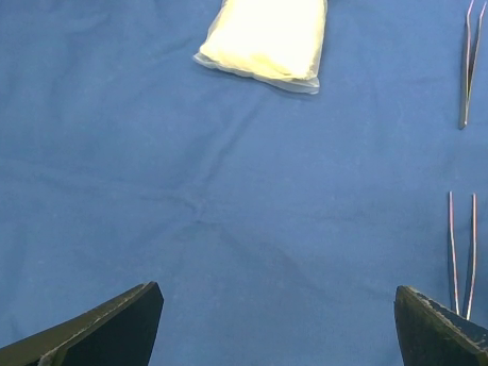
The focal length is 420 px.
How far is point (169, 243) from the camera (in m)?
0.273
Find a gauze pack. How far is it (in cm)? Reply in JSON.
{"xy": [265, 36], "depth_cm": 29.4}
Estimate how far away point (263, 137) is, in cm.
29.9
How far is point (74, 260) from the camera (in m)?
0.265
